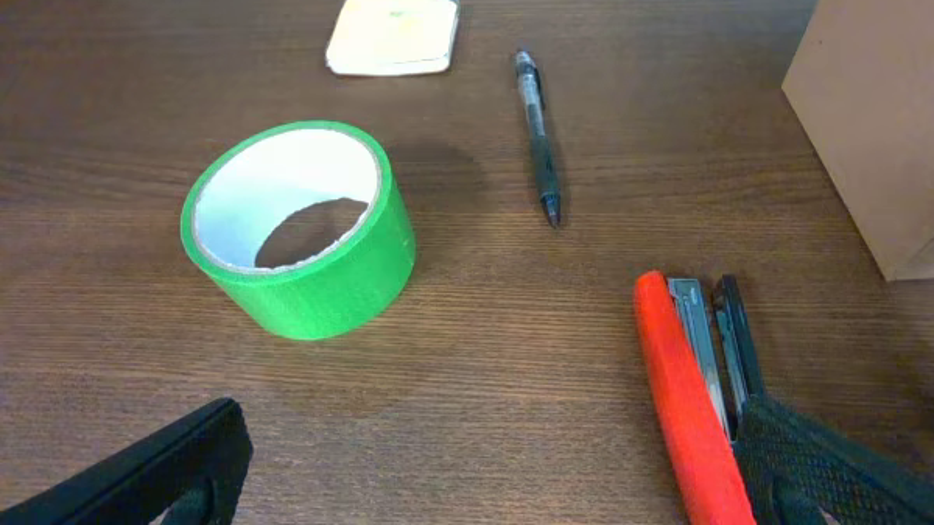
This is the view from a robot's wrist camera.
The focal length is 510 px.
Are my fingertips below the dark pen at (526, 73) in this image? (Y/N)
Y.
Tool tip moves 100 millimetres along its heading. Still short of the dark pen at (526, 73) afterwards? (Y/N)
Y.
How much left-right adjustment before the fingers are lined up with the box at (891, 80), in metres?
That's 0.165 metres right.
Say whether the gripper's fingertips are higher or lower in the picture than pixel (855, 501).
The gripper's fingertips are higher in the picture.
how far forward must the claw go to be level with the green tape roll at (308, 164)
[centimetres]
That'd be 16.8 centimetres.
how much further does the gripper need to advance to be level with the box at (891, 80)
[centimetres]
14.9 centimetres in the pointing direction.
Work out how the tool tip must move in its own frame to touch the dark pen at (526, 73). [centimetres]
It's 1.7 centimetres right, 3.0 centimetres up and 25.8 centimetres forward in the gripper's frame.
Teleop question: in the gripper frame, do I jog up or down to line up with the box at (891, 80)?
To aim directly at the box at (891, 80), the end effector must shift, in its own frame, up.
